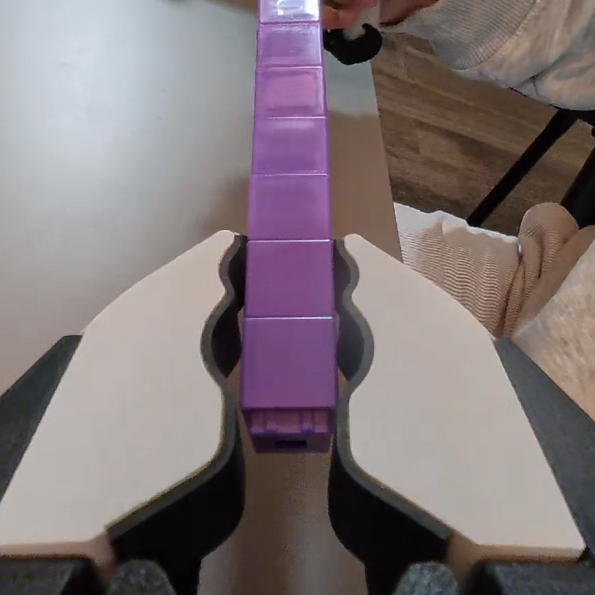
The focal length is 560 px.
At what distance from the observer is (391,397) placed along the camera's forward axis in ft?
0.271

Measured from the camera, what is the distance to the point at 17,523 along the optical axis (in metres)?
0.066

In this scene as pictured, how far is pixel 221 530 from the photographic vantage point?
7.9cm

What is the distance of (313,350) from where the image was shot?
0.367ft

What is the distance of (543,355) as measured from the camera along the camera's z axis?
310mm

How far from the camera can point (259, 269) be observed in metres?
0.121
